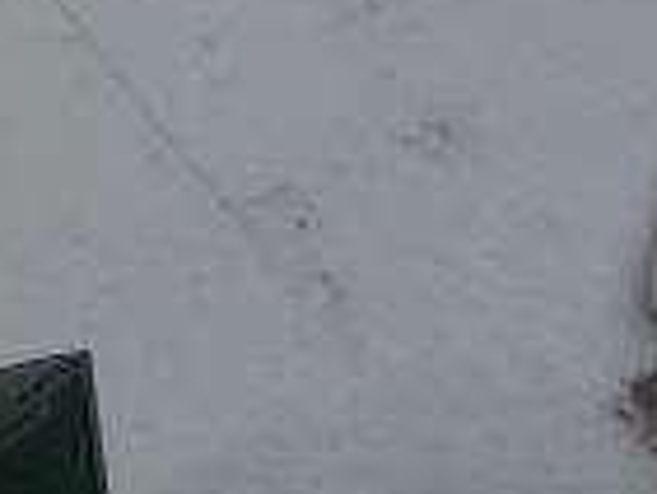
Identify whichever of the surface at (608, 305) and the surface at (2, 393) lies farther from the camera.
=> the surface at (608, 305)
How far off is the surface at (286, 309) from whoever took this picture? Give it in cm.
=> ~18.0 centimeters
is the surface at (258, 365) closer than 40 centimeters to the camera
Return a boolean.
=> true
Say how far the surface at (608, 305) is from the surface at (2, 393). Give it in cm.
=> ~11.8 centimeters
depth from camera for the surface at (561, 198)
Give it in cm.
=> ~19.3 centimeters
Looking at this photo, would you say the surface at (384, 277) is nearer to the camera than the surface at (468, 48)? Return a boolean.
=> true
